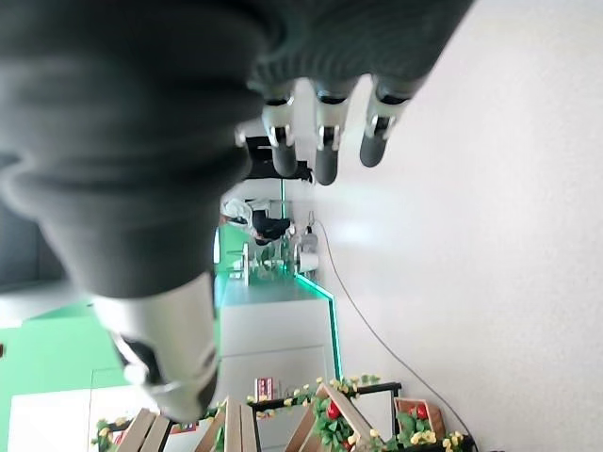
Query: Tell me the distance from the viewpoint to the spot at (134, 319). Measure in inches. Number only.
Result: 3.2
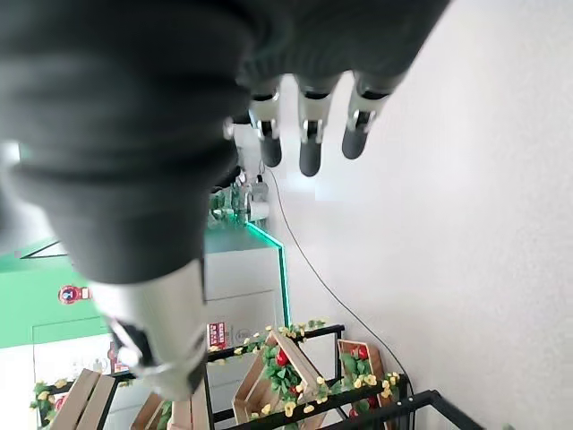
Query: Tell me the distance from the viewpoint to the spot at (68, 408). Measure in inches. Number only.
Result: 35.6
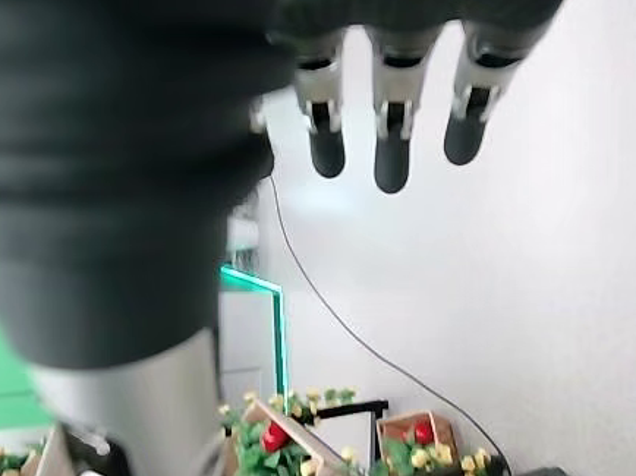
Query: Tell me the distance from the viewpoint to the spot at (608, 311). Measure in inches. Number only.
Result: 29.6
